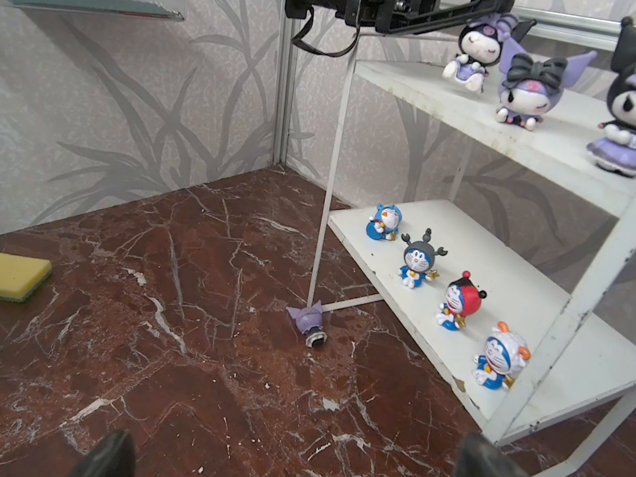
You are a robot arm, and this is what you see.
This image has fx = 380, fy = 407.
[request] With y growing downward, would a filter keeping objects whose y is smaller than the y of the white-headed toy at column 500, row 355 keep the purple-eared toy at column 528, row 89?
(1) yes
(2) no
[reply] 1
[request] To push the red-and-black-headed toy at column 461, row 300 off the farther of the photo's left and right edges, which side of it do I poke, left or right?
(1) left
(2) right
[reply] 2
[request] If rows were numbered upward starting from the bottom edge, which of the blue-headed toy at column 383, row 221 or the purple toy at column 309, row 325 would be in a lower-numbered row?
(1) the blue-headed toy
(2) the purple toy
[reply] 2
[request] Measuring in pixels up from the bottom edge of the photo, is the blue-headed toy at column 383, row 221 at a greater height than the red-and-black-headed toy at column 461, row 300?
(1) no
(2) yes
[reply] 2
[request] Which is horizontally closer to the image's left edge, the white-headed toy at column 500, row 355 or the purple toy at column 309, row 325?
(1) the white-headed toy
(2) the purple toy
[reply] 2
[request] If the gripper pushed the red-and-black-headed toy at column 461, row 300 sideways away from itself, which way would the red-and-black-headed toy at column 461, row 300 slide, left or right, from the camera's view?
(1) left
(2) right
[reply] 2
